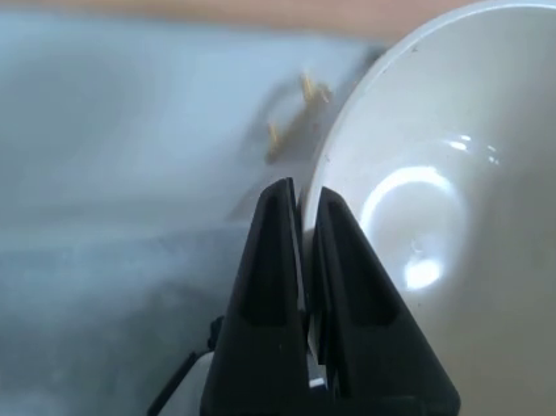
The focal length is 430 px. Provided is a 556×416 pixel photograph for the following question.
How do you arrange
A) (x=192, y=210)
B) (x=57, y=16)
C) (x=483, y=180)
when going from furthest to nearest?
(x=192, y=210) → (x=57, y=16) → (x=483, y=180)

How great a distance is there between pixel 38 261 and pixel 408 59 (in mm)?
909

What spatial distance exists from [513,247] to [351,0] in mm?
165

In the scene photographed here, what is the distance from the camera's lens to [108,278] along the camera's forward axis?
0.90 metres

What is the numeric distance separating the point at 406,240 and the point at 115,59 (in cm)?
20.6

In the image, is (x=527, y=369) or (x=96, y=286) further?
(x=96, y=286)

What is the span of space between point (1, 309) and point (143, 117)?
0.69 m

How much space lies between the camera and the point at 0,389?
2.565 feet

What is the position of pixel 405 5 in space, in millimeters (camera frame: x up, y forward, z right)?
(127, 273, 80)

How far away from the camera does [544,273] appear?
0.569ft

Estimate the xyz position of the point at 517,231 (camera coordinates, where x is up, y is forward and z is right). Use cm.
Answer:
(-1.0, 17.7, 9.8)

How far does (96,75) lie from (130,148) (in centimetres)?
13.4

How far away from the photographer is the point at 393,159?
0.17m

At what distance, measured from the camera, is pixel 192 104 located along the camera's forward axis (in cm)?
34.2

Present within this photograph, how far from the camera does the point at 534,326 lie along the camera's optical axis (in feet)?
0.56

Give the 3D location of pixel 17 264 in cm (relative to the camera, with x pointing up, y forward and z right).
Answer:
(-11.3, 84.2, -52.1)

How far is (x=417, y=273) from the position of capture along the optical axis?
0.584ft

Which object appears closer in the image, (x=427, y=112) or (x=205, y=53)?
(x=427, y=112)

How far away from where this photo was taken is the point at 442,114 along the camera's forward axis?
160 millimetres

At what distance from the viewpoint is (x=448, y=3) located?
0.29 metres

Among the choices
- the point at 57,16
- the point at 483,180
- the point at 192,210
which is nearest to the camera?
the point at 483,180

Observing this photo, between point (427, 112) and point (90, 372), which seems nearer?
point (427, 112)

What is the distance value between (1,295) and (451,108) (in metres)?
0.92
